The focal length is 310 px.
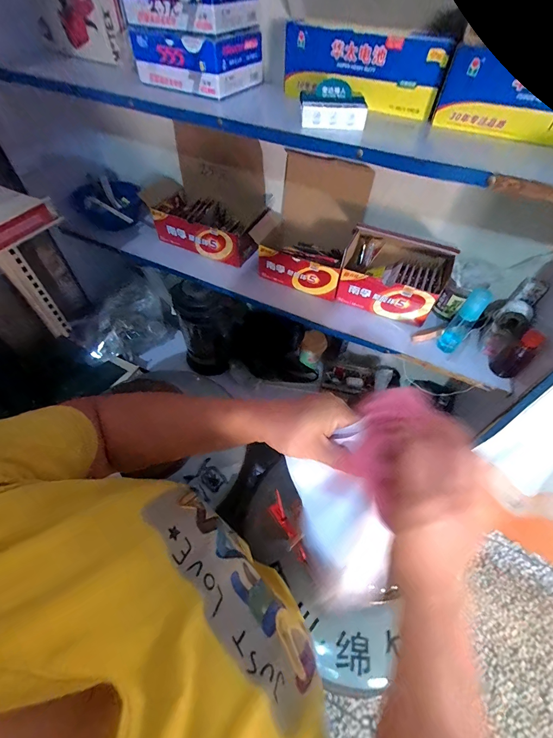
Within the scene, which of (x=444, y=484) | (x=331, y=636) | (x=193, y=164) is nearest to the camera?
(x=444, y=484)

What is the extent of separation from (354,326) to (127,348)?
25.64 inches

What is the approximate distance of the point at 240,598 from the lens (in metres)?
0.245

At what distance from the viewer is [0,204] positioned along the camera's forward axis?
21.25 inches

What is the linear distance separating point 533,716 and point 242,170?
184.4 cm

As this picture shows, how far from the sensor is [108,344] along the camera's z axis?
0.881 metres

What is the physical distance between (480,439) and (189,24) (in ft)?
2.895

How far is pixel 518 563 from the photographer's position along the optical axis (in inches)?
47.97

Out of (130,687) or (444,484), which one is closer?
(130,687)

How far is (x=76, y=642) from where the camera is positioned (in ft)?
0.526

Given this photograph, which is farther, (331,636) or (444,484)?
(331,636)

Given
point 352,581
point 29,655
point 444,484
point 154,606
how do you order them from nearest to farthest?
point 29,655, point 154,606, point 444,484, point 352,581

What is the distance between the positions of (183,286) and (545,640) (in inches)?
65.23

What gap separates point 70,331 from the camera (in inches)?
36.88

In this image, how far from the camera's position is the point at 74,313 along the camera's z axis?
3.013 feet

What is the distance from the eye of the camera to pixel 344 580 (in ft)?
1.140

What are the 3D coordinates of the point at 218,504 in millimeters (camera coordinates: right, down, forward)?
(-104, 241, 558)

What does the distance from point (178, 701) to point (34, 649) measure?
0.078m

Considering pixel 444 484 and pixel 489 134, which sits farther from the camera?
pixel 489 134

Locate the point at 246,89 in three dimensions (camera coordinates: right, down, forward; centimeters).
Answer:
(-5.4, -50.9, 57.1)

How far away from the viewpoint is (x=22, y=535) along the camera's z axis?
0.579 feet

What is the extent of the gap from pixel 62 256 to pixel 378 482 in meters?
0.944

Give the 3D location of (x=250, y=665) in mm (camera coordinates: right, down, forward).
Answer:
(-17, 197, 207)
